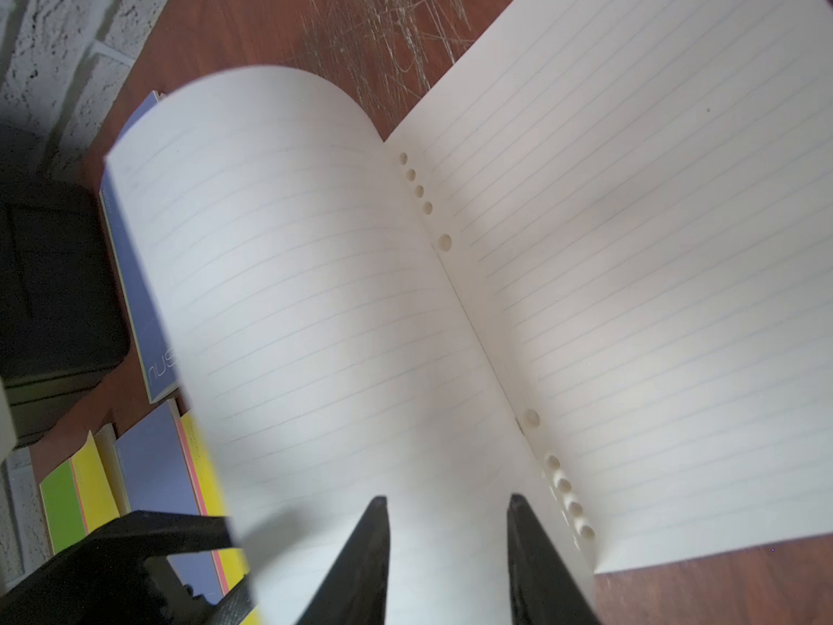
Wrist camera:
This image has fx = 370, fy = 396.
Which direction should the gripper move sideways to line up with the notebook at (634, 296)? right
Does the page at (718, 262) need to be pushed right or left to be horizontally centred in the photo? left
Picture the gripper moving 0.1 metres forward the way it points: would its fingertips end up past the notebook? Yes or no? yes
